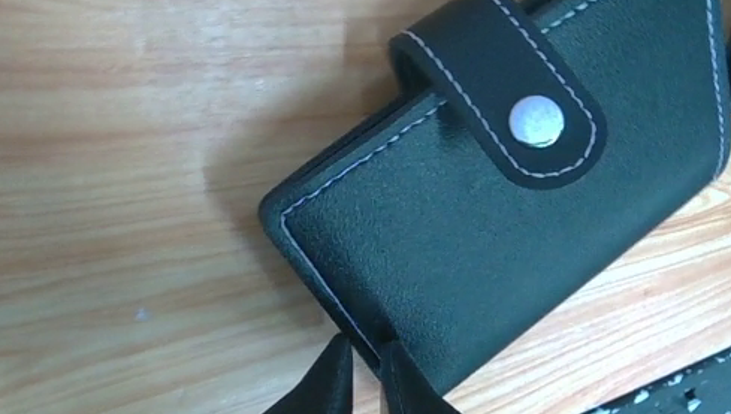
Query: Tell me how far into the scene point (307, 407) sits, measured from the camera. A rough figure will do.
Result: 4 in
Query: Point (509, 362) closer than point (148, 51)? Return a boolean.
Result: false
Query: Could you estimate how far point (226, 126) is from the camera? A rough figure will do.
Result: 5 in
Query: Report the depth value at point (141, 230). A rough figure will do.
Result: 5 in
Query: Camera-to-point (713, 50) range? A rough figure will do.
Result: 6 in
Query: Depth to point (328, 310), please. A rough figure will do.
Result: 5 in
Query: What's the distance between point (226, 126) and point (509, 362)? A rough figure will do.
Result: 5 in
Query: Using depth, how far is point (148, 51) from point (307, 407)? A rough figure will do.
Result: 3 in
